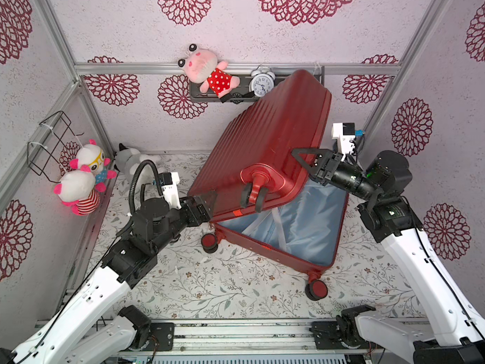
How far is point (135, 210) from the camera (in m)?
0.50
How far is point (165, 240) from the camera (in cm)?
56.4
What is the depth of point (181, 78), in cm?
99.5
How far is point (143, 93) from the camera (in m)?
1.04
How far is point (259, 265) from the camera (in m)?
0.90
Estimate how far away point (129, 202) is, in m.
0.49
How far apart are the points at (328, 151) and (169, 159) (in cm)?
81.5
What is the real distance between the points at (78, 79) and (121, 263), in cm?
77.4
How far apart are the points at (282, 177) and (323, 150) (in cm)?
10.5
